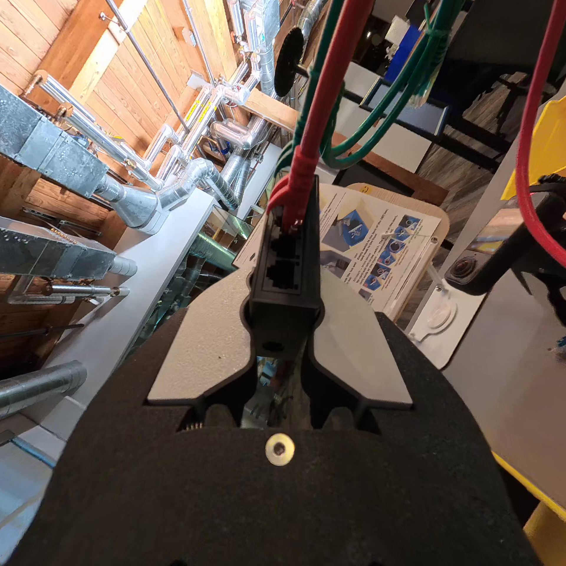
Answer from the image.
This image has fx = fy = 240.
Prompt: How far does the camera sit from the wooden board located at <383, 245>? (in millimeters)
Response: 488 mm

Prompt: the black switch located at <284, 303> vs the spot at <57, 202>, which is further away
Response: the spot at <57, 202>

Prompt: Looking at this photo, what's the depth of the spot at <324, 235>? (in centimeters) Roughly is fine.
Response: 53 cm

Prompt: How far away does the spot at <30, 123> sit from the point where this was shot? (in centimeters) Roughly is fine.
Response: 137 cm

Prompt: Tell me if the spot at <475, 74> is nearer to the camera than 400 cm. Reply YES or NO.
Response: YES

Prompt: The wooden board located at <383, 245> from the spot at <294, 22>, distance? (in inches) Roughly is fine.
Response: 200 in

